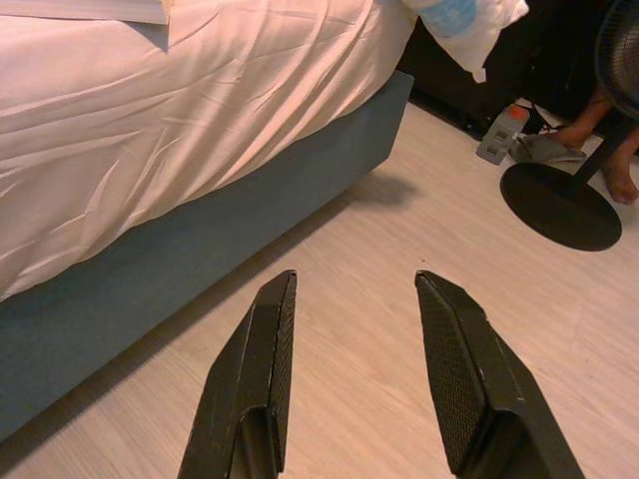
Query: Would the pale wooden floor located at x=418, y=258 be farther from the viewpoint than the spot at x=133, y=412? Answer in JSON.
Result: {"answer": true}
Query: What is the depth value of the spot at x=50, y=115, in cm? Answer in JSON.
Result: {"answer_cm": 28.5}
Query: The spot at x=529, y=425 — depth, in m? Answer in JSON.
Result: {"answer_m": 0.063}
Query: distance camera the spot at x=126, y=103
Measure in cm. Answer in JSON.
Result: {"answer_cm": 32.5}
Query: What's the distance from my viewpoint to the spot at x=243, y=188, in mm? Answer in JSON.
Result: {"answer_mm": 531}
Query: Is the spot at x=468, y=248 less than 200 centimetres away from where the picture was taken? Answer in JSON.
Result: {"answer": true}
